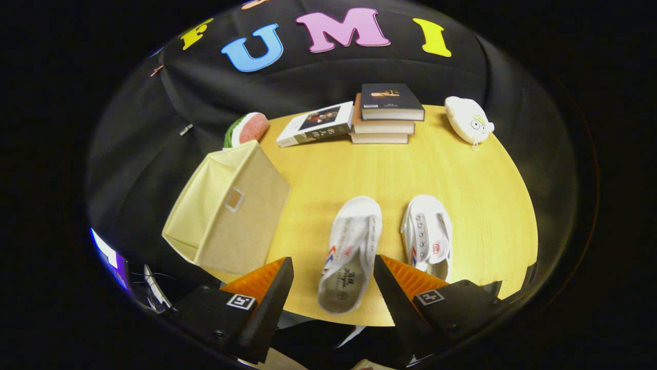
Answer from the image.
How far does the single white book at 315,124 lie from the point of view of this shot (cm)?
about 48.7 cm
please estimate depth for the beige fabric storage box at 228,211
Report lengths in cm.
about 22.7 cm
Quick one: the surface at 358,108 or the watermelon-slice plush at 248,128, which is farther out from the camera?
the watermelon-slice plush at 248,128
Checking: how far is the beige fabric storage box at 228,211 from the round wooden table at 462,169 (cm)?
about 51.2 cm
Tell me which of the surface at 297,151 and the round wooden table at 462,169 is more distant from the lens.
the surface at 297,151
